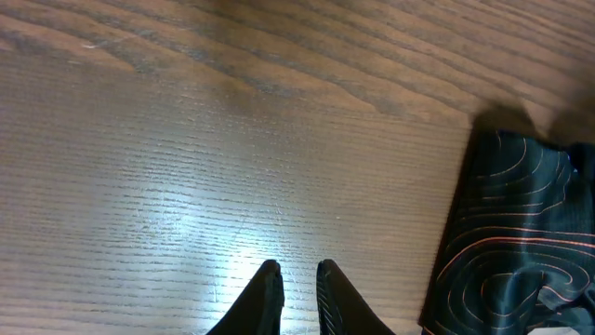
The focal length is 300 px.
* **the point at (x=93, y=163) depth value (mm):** 186
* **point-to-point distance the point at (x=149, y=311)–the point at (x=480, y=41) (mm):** 314
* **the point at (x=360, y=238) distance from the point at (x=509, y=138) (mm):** 139
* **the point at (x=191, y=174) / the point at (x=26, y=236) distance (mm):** 107
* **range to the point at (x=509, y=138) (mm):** 232
